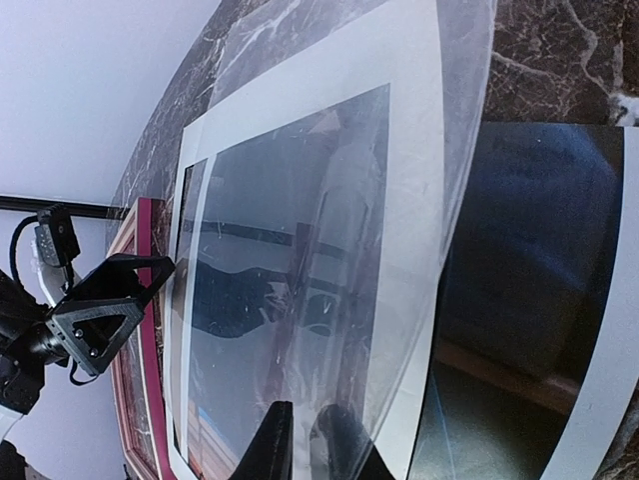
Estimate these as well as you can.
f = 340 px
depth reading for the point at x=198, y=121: 12.4 inches.
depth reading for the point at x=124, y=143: 23.7 inches.
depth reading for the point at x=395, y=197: 5.0 inches.
